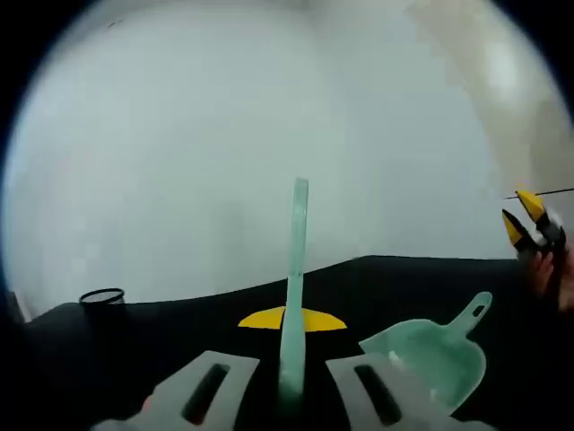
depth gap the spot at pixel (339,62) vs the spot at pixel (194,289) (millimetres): 196
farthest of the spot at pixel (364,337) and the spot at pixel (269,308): spot at pixel (269,308)
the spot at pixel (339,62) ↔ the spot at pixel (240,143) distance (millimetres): 650
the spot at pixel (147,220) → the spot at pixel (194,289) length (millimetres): 229
